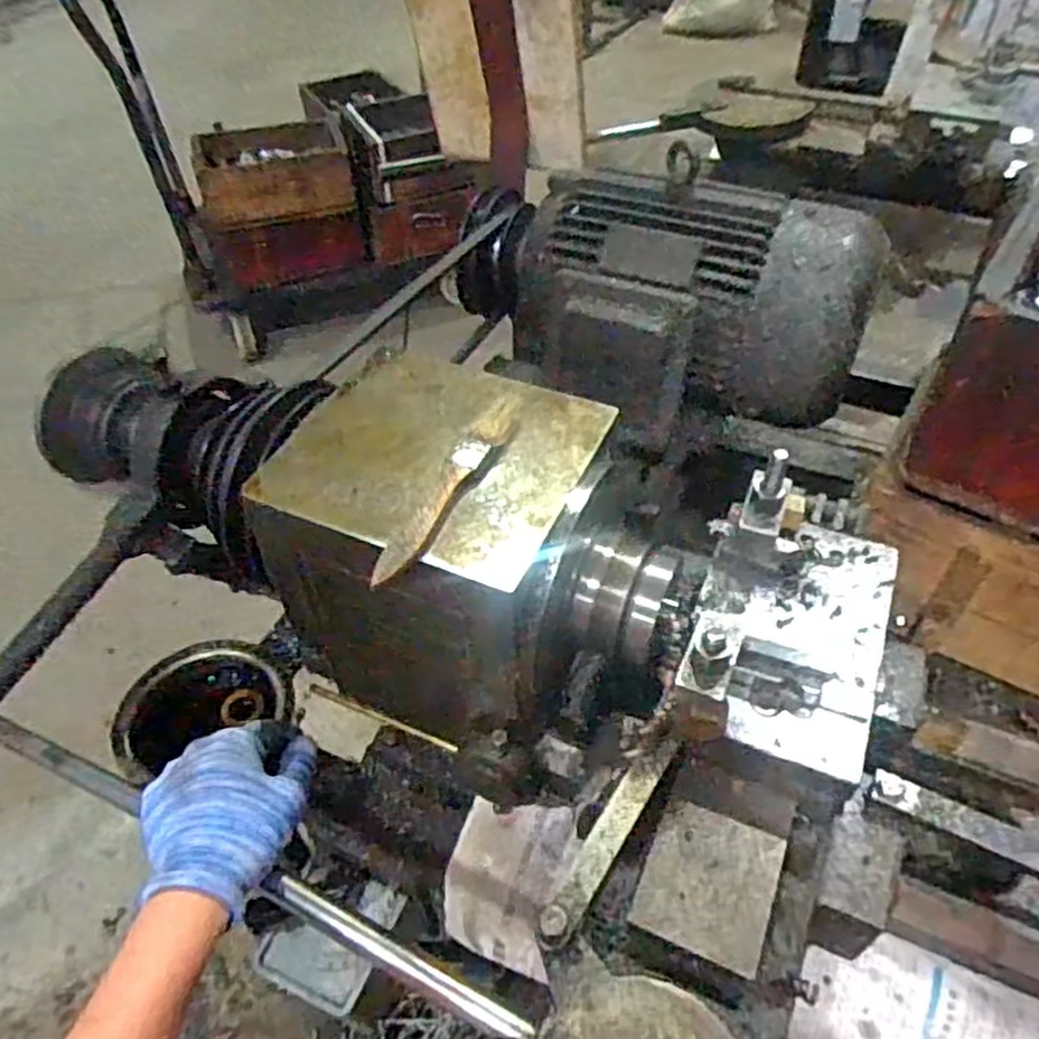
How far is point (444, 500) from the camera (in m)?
0.422
